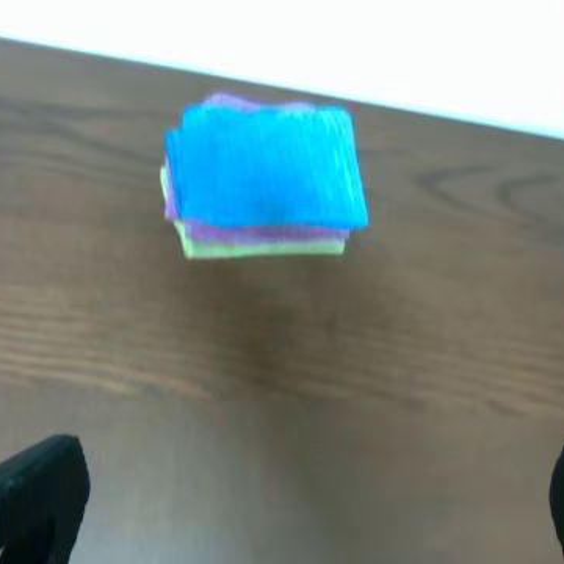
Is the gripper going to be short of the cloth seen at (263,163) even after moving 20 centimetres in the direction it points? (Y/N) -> Y
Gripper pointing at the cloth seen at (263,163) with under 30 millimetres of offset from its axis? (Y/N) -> N
